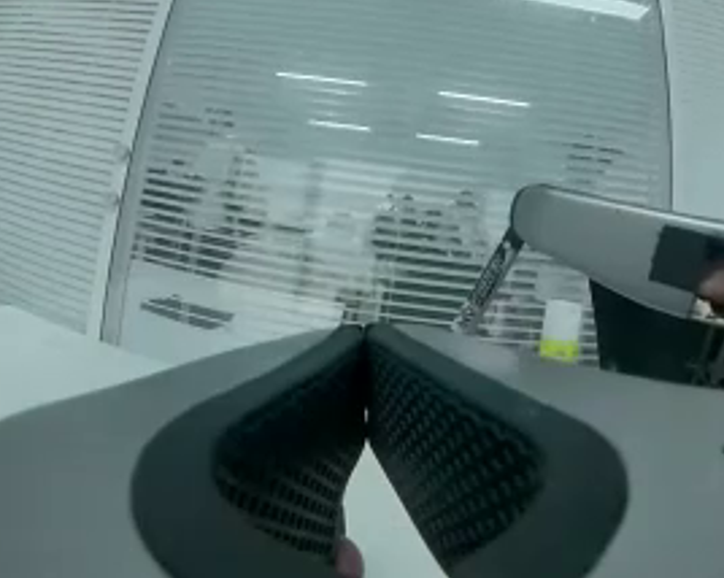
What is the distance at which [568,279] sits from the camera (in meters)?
0.723

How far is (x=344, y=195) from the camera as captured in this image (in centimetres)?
71.3

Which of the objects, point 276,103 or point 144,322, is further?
point 144,322

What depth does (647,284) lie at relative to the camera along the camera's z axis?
0.127 meters

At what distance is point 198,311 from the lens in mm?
757

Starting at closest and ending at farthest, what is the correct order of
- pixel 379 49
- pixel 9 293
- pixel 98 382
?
pixel 98 382, pixel 379 49, pixel 9 293

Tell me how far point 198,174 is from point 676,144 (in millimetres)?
947

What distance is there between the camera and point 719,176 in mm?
682

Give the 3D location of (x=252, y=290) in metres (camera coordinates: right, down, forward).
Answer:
(-0.197, 0.008, 0.747)

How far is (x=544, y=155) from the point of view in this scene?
68.8cm

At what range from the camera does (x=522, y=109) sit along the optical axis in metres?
0.675

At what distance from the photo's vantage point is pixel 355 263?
0.732 metres

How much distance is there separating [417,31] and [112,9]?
0.683 metres

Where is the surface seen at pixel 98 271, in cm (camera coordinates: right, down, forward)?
(-50.8, -0.4, 73.1)

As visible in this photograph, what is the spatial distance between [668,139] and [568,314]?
1.438 ft

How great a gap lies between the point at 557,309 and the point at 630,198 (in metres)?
0.294

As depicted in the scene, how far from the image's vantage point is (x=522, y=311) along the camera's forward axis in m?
0.736

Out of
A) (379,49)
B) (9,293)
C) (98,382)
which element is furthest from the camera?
(9,293)

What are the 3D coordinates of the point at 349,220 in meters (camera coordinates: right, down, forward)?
(-0.021, -0.119, 0.720)

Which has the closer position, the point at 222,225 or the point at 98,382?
the point at 98,382

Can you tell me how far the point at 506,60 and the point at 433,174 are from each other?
267 mm

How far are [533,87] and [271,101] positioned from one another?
0.504 metres
